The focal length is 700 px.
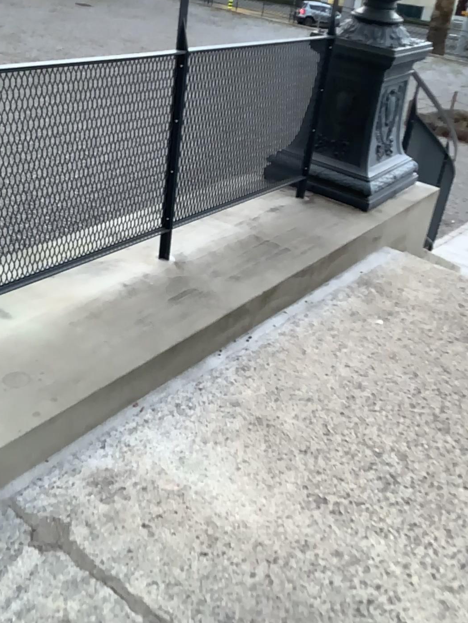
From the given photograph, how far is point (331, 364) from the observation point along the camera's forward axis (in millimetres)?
2618

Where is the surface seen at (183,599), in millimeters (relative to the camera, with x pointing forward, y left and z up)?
(1642, 116, -662)

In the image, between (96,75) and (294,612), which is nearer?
(294,612)

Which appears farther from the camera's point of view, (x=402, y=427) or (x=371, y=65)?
(x=371, y=65)

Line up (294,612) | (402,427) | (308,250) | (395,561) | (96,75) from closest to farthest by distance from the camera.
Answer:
(294,612), (395,561), (96,75), (402,427), (308,250)

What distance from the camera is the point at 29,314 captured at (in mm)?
2350

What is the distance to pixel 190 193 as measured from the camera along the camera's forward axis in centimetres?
285

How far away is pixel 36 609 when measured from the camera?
5.15ft

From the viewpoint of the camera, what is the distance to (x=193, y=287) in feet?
8.82

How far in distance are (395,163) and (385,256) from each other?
59 centimetres

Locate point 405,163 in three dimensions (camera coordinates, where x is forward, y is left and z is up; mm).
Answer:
(3936, -955, 830)

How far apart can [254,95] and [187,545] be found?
1905 millimetres

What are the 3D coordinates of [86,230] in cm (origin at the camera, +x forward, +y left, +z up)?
(239, 51, 28)

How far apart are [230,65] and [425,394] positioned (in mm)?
1440

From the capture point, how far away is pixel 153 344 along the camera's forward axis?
231 cm

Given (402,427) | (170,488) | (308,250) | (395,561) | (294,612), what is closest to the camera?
(294,612)

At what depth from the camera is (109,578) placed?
5.46 ft

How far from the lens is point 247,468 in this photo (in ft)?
6.79

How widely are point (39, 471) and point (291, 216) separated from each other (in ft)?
6.25

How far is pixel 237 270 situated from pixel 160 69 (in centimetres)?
86

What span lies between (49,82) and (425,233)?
9.80 feet

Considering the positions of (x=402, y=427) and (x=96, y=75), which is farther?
(x=402, y=427)

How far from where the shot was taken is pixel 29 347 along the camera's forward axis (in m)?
2.18
